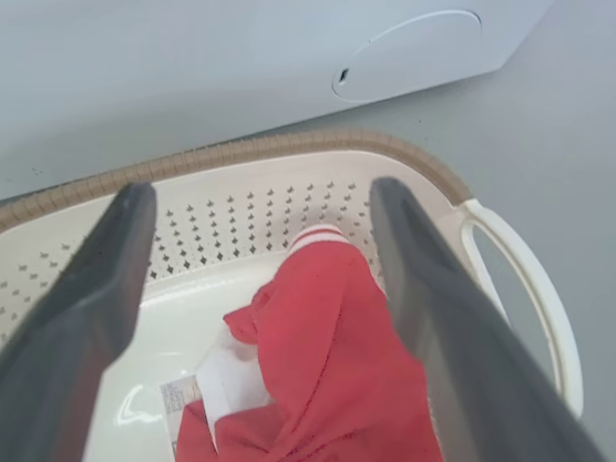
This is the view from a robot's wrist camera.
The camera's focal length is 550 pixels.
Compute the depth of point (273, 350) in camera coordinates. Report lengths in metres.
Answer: About 0.33 m from the camera.
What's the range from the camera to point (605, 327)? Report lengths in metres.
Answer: Roughly 0.44 m.
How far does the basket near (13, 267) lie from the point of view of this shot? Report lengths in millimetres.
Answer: Approximately 290 mm.
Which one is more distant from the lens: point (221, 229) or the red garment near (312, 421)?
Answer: Point (221, 229), I'd say.
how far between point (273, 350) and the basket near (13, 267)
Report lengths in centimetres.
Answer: I get 15 cm.
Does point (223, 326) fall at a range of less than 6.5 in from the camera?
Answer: No
